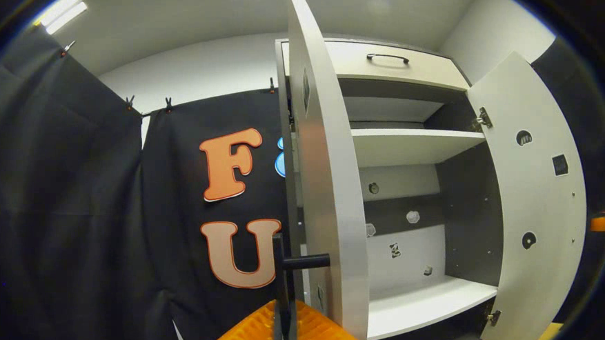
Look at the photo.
| depth excess of the spot at (258, 177) over the spot at (344, 153) | 17.8 inches. |
| estimated depth of the spot at (347, 194) | 3.4 inches. |
| distance from camera to the spot at (180, 244) | 20.3 inches. |
| measured distance the spot at (347, 194) to the spot at (147, 185) | 25.6 inches. |
| estimated 3D distance, the spot at (344, 153) to the spot at (180, 244) | 23.8 inches. |
| spatial distance the spot at (258, 177) to the spot at (210, 194) | 5.3 inches. |
